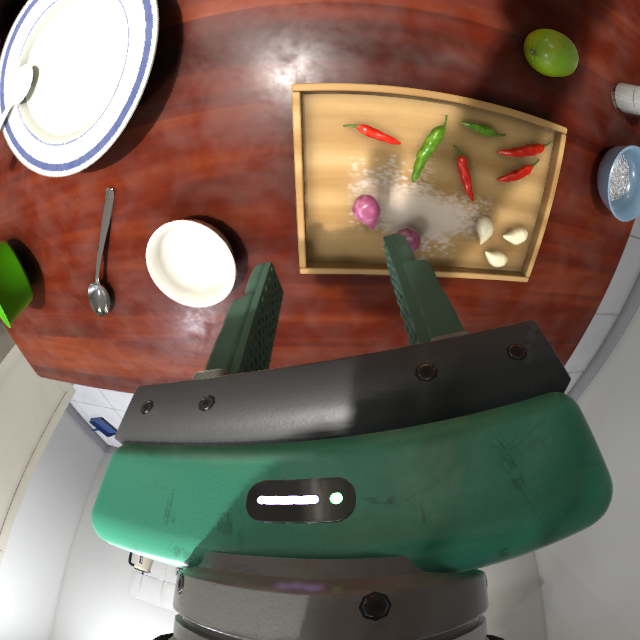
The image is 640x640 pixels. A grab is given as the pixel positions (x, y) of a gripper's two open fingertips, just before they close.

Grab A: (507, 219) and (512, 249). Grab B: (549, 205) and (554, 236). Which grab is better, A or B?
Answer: A

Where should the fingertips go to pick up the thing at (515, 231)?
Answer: [[510, 218], [514, 248]]

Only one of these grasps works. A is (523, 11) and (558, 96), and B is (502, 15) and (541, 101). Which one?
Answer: A

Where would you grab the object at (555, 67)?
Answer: [[531, 20], [554, 87]]

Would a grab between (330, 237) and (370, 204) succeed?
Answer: No

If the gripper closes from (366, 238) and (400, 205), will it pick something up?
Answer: No

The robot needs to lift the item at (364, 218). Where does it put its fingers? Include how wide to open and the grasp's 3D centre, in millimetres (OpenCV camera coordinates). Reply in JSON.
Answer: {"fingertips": [[351, 225], [385, 191]], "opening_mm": 47, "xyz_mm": [44, -102, 264]}

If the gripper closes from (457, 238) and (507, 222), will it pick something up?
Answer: Yes

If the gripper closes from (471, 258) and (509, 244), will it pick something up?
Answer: No

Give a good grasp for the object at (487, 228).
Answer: [[466, 230], [498, 225]]

